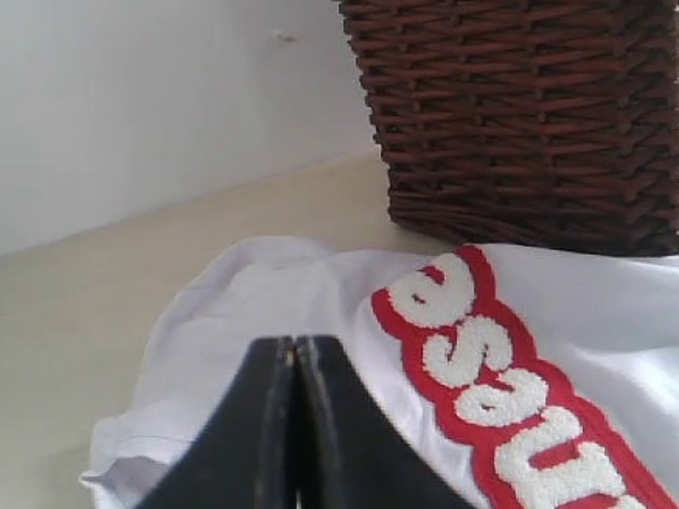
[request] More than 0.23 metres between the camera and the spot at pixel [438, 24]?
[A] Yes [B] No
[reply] [A] Yes
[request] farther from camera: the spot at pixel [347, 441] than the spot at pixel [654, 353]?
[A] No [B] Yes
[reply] [A] No
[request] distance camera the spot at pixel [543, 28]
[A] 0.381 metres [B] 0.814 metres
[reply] [A] 0.381 metres
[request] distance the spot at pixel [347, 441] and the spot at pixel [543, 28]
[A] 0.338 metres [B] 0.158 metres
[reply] [A] 0.338 metres
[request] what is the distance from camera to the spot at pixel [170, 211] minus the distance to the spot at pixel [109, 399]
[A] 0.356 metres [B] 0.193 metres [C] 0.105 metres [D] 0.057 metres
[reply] [B] 0.193 metres
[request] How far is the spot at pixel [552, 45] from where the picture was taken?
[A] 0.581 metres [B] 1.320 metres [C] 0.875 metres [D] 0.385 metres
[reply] [D] 0.385 metres
